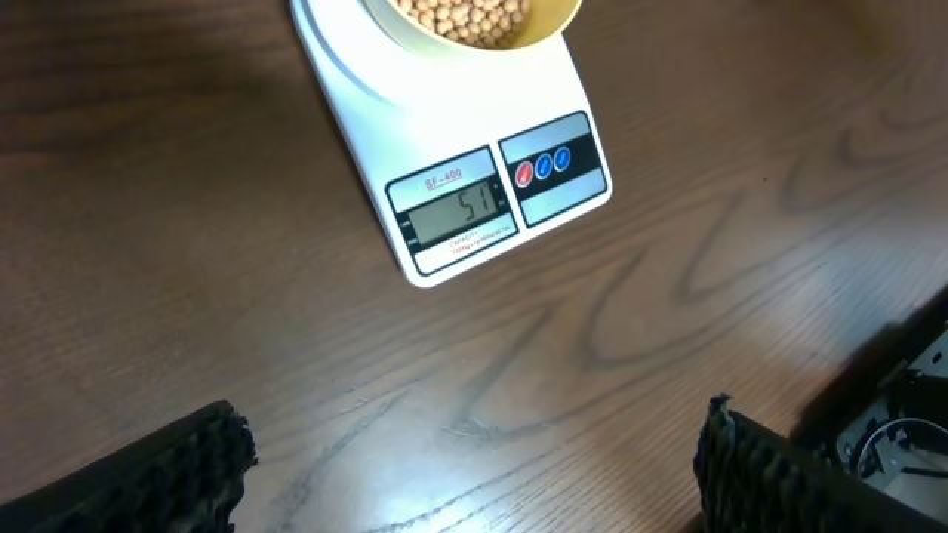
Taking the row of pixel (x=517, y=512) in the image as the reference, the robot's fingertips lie above it.
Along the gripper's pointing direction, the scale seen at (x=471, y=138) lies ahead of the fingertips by 208 millimetres.
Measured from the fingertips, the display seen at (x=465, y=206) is 193 millimetres away.
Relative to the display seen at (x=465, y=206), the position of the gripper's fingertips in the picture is lower.
